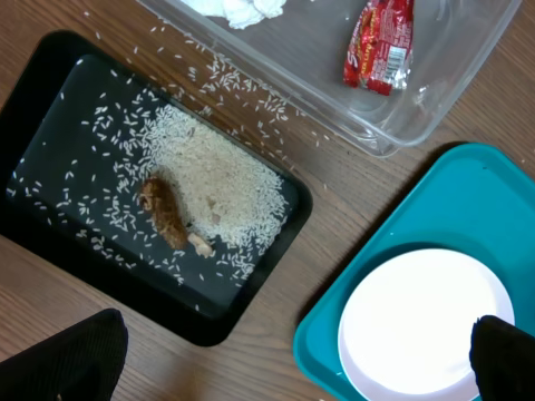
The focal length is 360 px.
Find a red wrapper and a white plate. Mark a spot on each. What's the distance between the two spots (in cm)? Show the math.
Red wrapper: pixel (380, 45), depth ≈ 32.1 cm
White plate: pixel (417, 304), depth ≈ 38.7 cm
Gap across the image ≈ 25.6 cm
Depth gap = 38.7 − 32.1 = 6.6 cm
Distance = √(gap across the image² + depth gap²) = √(25.6² + 6.6²) = 26.4 cm
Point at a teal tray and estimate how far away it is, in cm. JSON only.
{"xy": [476, 211], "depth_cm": 37.8}
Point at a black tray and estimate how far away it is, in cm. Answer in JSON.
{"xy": [38, 134], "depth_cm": 33.9}
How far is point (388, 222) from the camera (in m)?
0.362
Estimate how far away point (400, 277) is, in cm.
38.1
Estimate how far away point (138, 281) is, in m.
0.367
